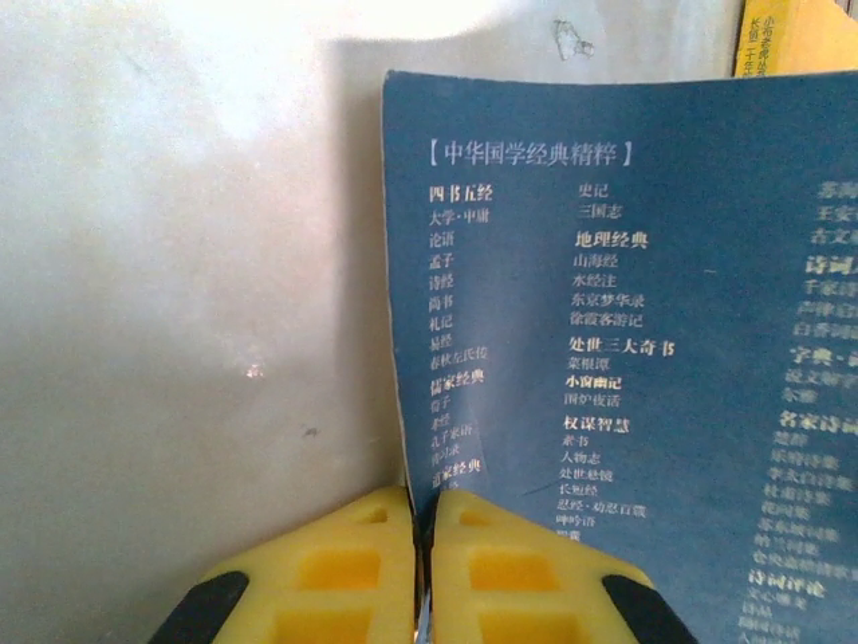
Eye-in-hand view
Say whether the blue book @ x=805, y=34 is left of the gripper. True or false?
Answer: false
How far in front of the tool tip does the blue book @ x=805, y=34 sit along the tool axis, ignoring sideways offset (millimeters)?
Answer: The along-axis distance from the fingertips to the blue book @ x=805, y=34 works out to 126 mm.
